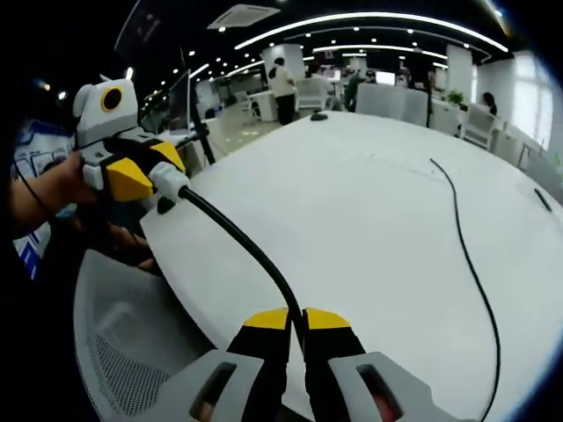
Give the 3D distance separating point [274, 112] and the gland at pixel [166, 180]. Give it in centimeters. Best guess: 428.6 cm.
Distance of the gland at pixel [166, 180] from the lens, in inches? That's 4.2 in.
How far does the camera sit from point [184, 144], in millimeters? The depth is 534 mm.
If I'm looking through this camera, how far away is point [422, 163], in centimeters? Approximately 44.8 cm.
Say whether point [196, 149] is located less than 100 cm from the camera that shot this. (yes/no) no
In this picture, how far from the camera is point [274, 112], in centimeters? About 367.8 cm.
